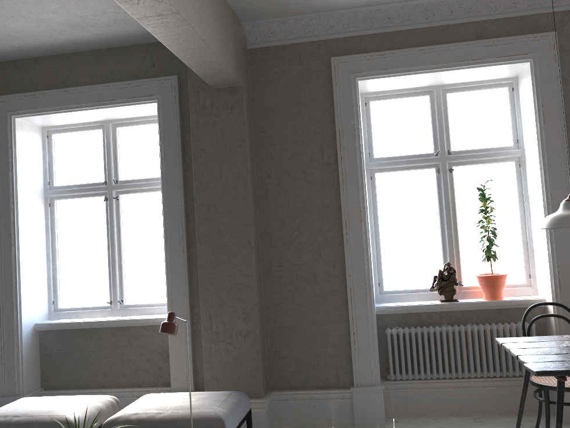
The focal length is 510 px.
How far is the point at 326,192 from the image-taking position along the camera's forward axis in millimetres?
4177

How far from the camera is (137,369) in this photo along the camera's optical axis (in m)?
4.63

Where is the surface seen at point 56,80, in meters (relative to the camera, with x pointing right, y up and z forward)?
(-2.04, 1.19, 4.68)

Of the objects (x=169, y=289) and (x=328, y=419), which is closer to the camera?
(x=328, y=419)

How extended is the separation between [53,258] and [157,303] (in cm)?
114

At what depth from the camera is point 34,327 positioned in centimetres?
477

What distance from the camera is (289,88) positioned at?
4280mm

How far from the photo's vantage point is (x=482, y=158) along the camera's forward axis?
4313 millimetres

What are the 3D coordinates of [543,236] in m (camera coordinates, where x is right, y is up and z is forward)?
(2.02, -0.18, 3.92)

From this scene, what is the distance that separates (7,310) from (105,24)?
2.61 m

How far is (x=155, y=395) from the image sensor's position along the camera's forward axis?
12.0 ft

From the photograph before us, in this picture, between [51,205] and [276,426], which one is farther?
[51,205]

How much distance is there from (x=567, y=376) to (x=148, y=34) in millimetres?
4146

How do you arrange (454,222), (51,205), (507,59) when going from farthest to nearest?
1. (51,205)
2. (454,222)
3. (507,59)

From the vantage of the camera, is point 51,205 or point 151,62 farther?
point 51,205

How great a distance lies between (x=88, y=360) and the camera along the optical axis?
15.5 ft

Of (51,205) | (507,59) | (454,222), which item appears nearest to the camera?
(507,59)

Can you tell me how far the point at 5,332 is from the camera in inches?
182

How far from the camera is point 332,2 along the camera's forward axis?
155 inches

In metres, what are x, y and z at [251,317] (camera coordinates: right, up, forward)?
(-0.26, -0.81, 4.04)

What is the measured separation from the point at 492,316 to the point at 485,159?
1.32m

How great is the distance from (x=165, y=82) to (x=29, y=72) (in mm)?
1313

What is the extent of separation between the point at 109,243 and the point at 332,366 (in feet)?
7.86
